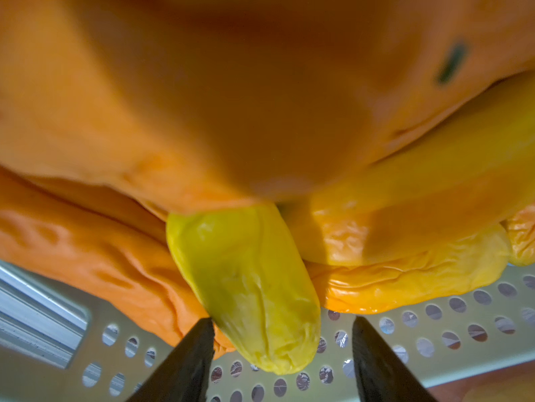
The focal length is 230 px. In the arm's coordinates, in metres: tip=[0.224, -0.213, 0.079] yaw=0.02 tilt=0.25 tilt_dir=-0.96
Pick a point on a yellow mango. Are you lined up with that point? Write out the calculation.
Yellow mango: pixel (233, 250)
Spot straight below the gripper: (280, 327)
Offset right in the picture ≈ -0.014 m
Offset up in the picture ≈ 0.038 m
Picture right, in the arm's axes = (cos(yaw), sin(yaw)) = (cos(0.02), sin(0.02)) = (1.000, 0.020)
Picture up, in the arm's axes = (-sin(yaw), cos(yaw)) = (-0.020, 1.000)
Move = offset right × picture right + offset up × picture up = -0.014 × (1.000, 0.020) + 0.038 × (-0.020, 1.000) = (-0.015, 0.038) m
New position = tip + move = (0.224, -0.213) + (-0.015, 0.038) = (0.209, -0.175) m
Length of the move = √((-0.015)² + 0.038²) = 0.041 m
Lined up (within 0.02 m)? 0.041 ≥ 0.02, so no
